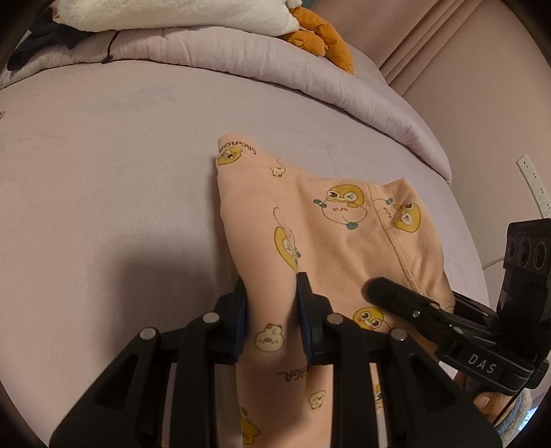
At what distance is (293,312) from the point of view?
0.091 meters

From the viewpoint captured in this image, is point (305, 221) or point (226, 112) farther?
point (226, 112)

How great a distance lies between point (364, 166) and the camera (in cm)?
29.9

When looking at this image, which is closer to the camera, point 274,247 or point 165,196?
point 274,247

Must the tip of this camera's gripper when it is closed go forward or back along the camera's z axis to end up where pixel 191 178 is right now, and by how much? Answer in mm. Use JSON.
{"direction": "forward", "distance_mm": 26}

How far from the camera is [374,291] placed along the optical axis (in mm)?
121

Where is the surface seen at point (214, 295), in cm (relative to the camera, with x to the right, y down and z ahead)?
(-4.0, 4.5, 12.5)

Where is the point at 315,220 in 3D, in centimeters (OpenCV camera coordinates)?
(2.8, -0.3, 15.3)

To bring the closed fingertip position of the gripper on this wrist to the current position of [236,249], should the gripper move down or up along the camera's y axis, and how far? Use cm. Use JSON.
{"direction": "up", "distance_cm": 2.3}

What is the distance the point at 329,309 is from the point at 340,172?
0.693ft

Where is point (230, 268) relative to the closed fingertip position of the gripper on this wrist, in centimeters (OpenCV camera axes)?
(-3.1, -0.5, 0.9)

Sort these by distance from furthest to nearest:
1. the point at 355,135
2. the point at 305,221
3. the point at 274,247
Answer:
the point at 355,135, the point at 305,221, the point at 274,247

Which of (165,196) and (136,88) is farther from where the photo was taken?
(136,88)

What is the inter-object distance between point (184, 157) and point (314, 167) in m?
0.142

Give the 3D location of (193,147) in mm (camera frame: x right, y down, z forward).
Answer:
(-76, -70, 173)

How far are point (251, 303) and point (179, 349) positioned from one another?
0.126ft

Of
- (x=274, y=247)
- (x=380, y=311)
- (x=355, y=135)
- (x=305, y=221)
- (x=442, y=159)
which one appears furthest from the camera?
(x=442, y=159)

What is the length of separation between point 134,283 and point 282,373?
98mm

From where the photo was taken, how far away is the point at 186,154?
16.6cm

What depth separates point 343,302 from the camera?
0.129 meters

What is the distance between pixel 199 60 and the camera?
242 mm

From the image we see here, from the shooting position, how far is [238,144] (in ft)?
0.480

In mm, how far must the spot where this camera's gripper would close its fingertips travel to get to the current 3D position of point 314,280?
26

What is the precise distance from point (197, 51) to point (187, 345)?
14.47 inches

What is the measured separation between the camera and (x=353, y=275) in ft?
0.439

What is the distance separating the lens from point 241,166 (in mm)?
132

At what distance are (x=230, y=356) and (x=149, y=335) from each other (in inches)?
1.24
